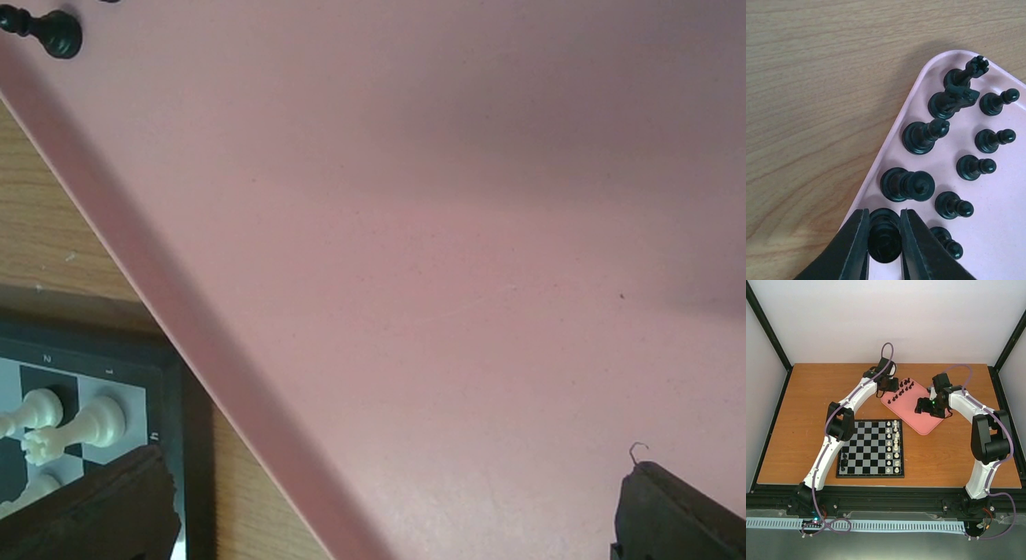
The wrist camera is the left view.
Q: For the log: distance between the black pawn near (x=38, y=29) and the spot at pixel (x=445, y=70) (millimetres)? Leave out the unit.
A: 141
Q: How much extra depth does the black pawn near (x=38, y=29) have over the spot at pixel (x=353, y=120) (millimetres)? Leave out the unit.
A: 31
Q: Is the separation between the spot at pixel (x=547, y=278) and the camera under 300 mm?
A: Yes.
